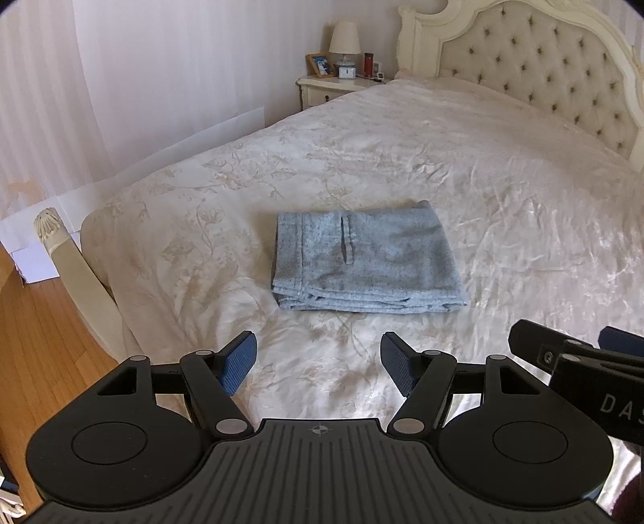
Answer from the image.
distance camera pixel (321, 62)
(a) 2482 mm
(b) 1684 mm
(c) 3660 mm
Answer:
(b) 1684 mm
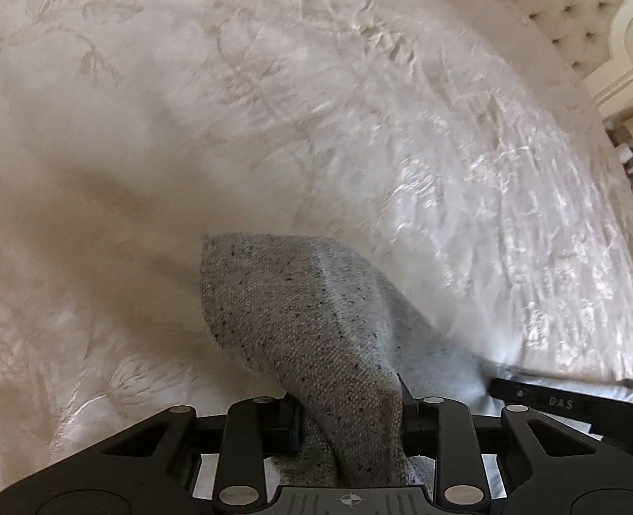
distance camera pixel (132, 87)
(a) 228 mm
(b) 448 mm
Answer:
(a) 228 mm
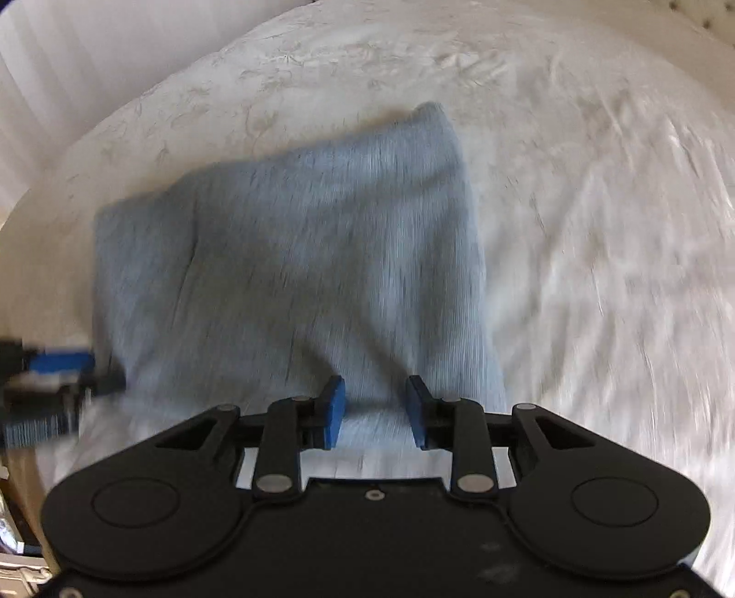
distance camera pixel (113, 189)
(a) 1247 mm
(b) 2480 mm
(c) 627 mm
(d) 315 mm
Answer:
(d) 315 mm
